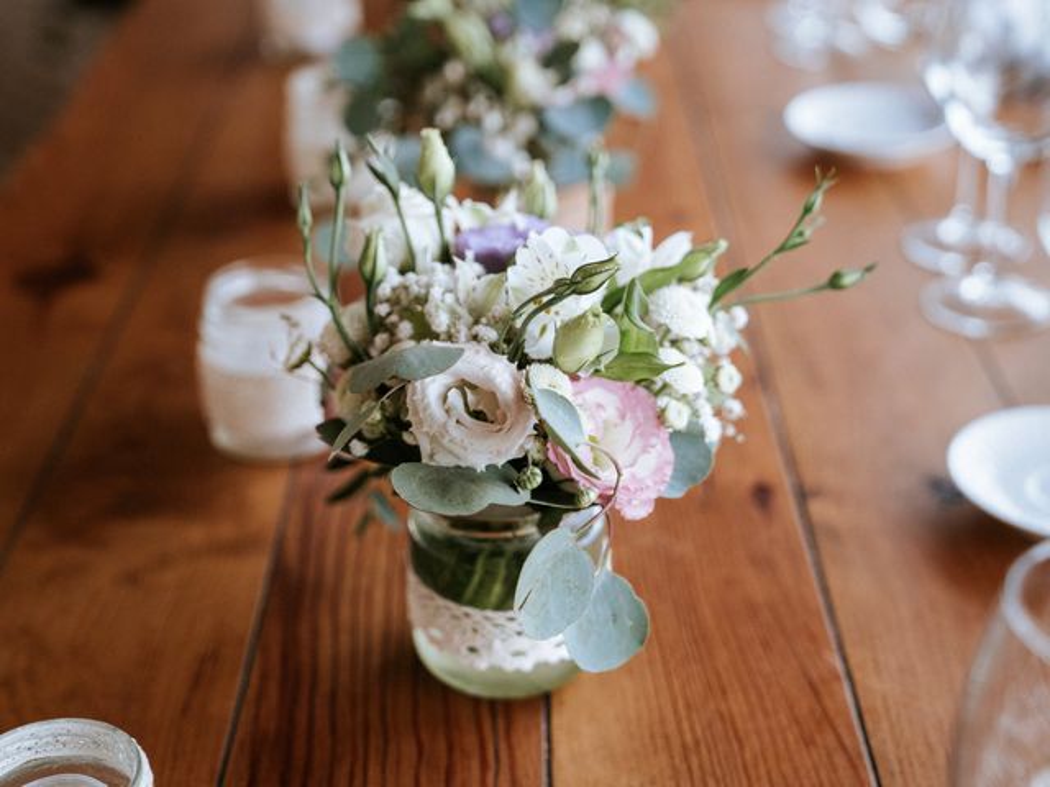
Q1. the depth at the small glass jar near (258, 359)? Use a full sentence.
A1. The image puts the small glass jar near (258, 359) at a depth of 994 millimetres.

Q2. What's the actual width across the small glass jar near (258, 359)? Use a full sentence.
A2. A grasp on the small glass jar near (258, 359) requires a jaw opening of about 60 millimetres.

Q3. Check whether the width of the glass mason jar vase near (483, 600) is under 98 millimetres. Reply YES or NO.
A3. YES

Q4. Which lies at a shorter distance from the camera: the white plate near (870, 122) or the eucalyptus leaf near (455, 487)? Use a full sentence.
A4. Of the white plate near (870, 122) and the eucalyptus leaf near (455, 487), the shallower in depth is the eucalyptus leaf.

